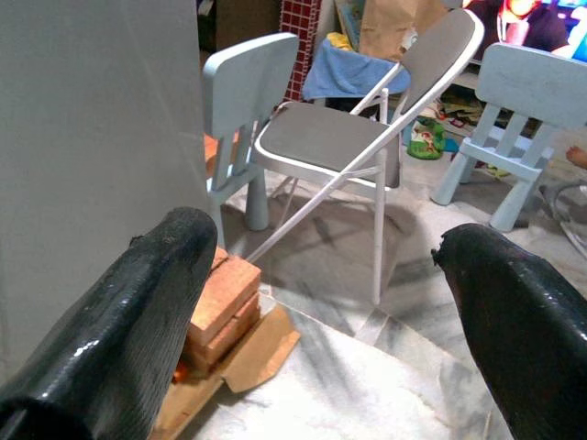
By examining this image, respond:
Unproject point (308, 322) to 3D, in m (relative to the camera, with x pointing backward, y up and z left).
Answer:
(-1.010, -0.285, -0.042)

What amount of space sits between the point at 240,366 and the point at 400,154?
66.3cm

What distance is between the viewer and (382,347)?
981 millimetres

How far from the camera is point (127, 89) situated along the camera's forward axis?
1.507 feet

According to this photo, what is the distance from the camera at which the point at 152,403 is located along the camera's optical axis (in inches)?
2.72

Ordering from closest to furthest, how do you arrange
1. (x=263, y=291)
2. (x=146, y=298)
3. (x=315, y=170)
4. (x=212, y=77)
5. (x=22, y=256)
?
(x=146, y=298) → (x=22, y=256) → (x=212, y=77) → (x=315, y=170) → (x=263, y=291)

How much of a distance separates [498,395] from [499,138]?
1.483 m

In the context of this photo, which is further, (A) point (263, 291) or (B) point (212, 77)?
(A) point (263, 291)

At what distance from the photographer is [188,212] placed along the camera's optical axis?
0.112 metres

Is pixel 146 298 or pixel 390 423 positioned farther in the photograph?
pixel 390 423

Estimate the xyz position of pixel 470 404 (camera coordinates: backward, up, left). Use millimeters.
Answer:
(-899, -454, -428)

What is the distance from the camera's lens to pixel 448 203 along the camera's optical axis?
1.526 m

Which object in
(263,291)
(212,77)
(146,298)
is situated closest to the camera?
(146,298)

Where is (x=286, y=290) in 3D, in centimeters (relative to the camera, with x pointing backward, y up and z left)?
(-108.3, -21.2, 1.9)

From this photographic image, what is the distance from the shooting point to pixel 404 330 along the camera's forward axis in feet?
3.391

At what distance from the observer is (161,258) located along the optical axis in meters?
0.072

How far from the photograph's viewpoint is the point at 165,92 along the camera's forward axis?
1.732 ft

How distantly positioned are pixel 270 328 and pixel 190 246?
0.872 meters

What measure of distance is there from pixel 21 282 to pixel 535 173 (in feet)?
4.765

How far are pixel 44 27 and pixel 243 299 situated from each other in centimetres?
63.7

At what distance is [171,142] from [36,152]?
221 mm

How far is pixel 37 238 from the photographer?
1.339 ft
